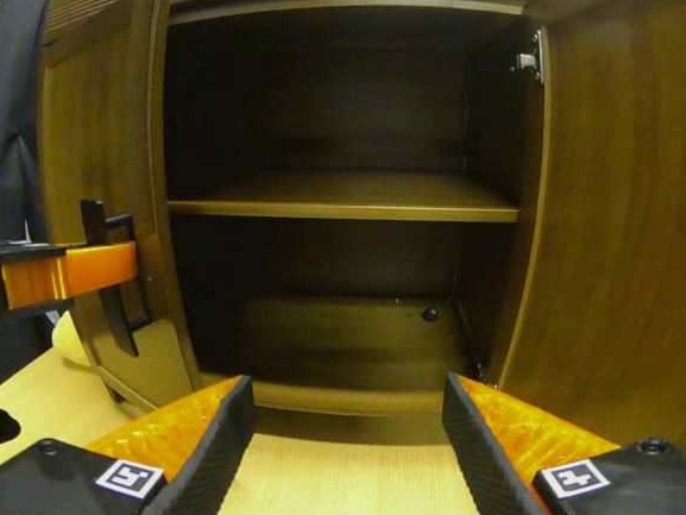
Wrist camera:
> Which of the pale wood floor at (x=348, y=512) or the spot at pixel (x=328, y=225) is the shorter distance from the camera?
The pale wood floor at (x=348, y=512).
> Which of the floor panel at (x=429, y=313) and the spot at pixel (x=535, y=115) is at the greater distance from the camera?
The floor panel at (x=429, y=313).
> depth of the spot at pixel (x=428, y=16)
~29.4 cm.
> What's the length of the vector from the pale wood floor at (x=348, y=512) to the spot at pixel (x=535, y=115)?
~52.3 cm.
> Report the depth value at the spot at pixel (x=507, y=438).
~9.6 cm.
